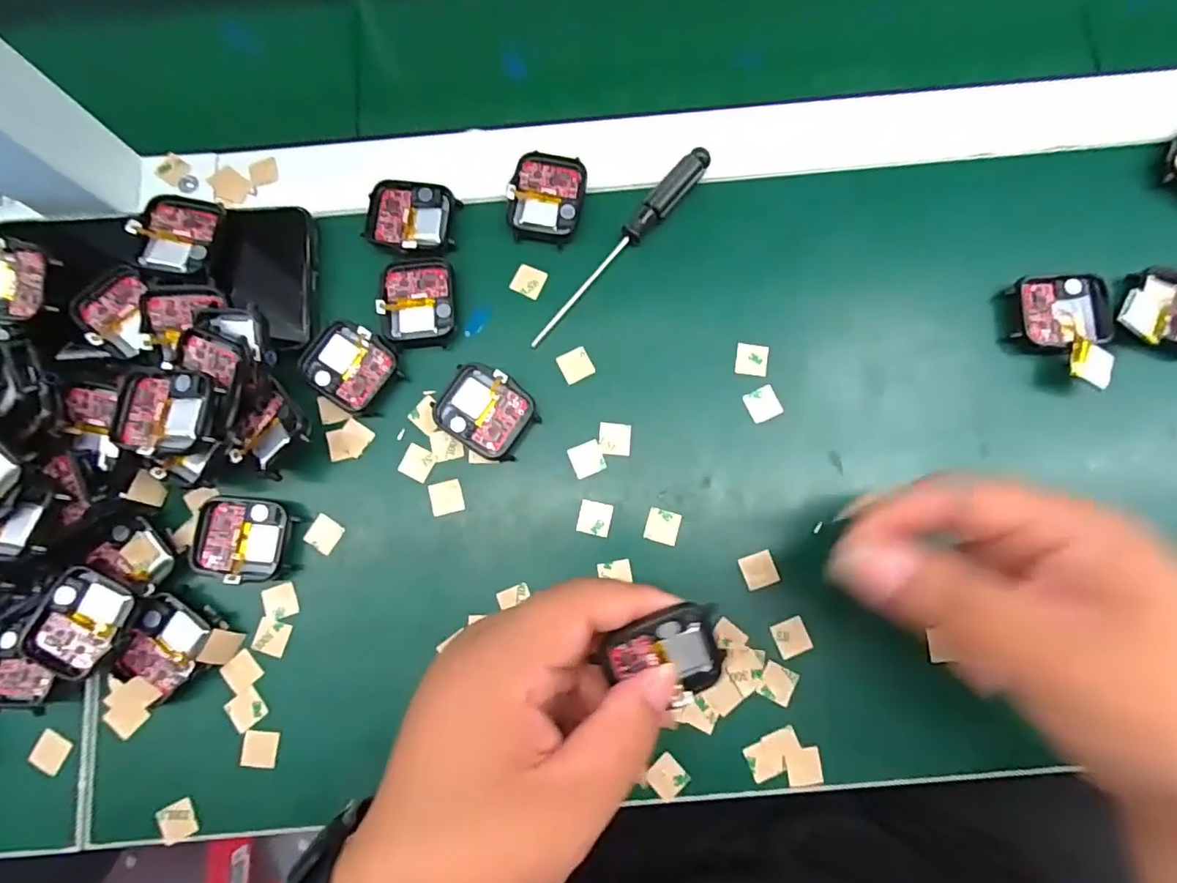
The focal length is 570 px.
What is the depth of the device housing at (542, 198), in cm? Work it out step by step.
Endpoints: (546, 154), (547, 242)
Physical size ≈ 4.6 cm
Apparent size = √((547 - 546)² + (242 - 154)²) = 88 px
Distance from the camera = focal length · physical size / apparent size = 570 · 4.6 / 88 = 29.8 cm
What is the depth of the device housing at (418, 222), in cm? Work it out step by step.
Endpoints: (368, 205), (461, 205)
Physical size ≈ 4.8 cm
Apparent size = 461 - 368 = 93 px
Distance from the camera = focal length · physical size / apparent size = 570 · 4.8 / 93 = 29.4 cm
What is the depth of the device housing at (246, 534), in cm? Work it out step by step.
Endpoints: (192, 540), (288, 540)
Physical size ≈ 4.6 cm
Apparent size = 288 - 192 = 96 px
Distance from the camera = focal length · physical size / apparent size = 570 · 4.6 / 96 = 27.3 cm
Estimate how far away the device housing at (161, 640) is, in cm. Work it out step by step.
Endpoints: (169, 593), (125, 681)
Physical size ≈ 4.5 cm
Apparent size = √((169 - 125)² + (681 - 593)²) = 98 px
Distance from the camera = focal length · physical size / apparent size = 570 · 4.5 / 98 = 26.2 cm
